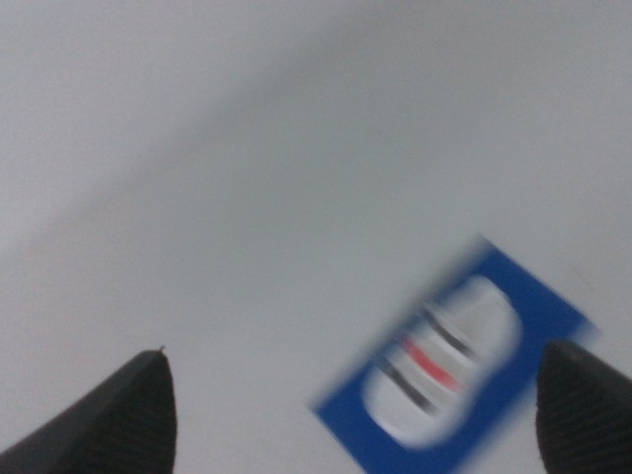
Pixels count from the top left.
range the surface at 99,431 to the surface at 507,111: 57.2 cm.
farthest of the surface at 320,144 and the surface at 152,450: The surface at 320,144.
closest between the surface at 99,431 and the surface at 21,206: The surface at 99,431.
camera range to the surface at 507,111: 59.1 cm.
